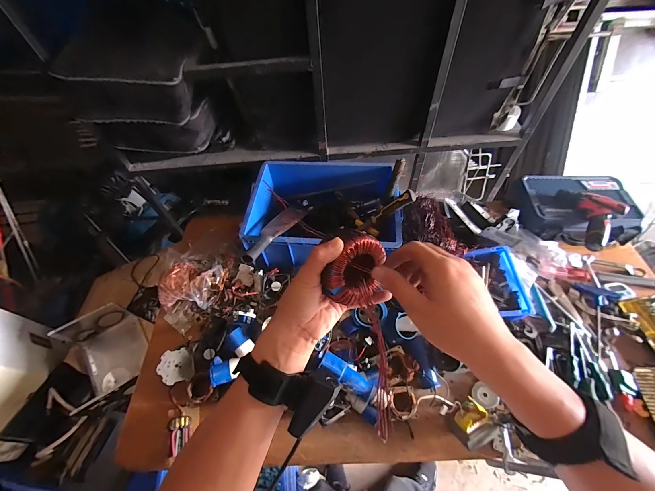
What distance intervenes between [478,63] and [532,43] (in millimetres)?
165

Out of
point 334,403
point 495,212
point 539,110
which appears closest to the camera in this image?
point 334,403

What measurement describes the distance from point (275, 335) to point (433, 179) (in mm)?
1382

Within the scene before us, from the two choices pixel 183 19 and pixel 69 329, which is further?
pixel 69 329

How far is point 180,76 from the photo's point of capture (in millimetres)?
790

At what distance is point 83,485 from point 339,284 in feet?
4.00

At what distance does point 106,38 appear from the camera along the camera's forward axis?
0.72 meters

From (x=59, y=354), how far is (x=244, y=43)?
1372 millimetres

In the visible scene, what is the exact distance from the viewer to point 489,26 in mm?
782

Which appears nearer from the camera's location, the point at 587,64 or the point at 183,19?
the point at 183,19

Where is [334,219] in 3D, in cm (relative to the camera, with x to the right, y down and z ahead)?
(2.6, -9.2, 103.2)

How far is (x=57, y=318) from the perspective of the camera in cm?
132.1

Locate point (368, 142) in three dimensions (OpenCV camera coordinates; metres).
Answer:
(0.154, -0.388, 1.085)

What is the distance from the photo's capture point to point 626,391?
0.74 metres

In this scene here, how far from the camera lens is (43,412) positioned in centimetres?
103.5

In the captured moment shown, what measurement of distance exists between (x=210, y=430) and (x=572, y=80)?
6.880 feet

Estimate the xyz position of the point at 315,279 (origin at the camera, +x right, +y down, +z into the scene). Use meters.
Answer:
(-0.013, 0.035, 0.300)

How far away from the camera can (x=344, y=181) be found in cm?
109.9

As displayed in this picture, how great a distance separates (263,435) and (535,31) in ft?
3.81

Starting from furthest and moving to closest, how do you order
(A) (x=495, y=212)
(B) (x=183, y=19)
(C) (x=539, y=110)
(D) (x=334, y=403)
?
(A) (x=495, y=212)
(C) (x=539, y=110)
(B) (x=183, y=19)
(D) (x=334, y=403)

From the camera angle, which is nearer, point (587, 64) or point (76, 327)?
point (76, 327)

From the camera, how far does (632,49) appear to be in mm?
1519

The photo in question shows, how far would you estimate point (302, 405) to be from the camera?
1.002 ft
